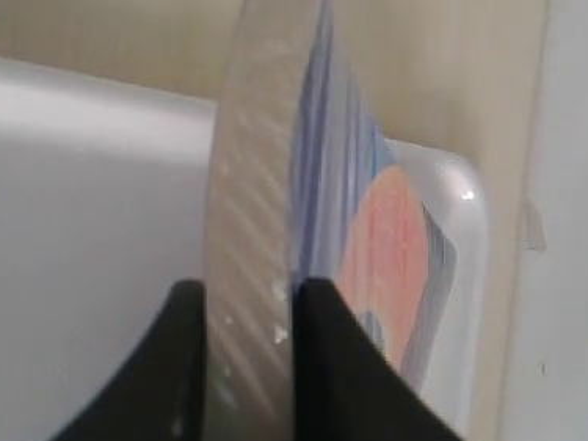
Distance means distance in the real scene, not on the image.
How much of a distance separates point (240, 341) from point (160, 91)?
13.9cm

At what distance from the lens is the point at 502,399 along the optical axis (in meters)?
0.35

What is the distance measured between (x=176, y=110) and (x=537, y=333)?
0.20 m

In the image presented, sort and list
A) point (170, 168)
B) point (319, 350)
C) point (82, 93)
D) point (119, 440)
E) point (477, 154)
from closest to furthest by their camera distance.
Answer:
point (119, 440), point (319, 350), point (82, 93), point (170, 168), point (477, 154)

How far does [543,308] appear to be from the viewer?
1.138ft

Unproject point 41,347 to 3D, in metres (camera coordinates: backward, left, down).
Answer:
(-0.207, 0.067, 0.033)

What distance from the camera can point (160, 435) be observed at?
7.7cm

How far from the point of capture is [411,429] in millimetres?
82

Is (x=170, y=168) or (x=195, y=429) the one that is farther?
(x=170, y=168)

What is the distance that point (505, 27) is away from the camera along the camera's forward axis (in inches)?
12.96

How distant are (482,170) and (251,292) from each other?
247mm

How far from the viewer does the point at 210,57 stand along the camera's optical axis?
0.765 feet

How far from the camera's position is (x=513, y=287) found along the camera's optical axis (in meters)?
0.35

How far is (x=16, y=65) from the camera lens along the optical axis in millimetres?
193

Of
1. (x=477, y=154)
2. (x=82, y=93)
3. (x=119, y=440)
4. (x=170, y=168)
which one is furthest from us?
(x=477, y=154)

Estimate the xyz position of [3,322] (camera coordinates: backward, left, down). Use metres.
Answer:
(-0.199, 0.074, 0.026)

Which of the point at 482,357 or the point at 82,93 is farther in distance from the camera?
the point at 482,357

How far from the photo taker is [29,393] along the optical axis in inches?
8.13

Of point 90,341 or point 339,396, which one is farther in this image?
point 90,341

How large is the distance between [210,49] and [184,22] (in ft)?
0.04

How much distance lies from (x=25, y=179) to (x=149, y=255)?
4.4 centimetres

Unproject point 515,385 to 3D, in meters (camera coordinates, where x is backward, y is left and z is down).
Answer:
(-0.355, -0.096, 0.071)

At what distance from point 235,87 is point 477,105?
0.23 m
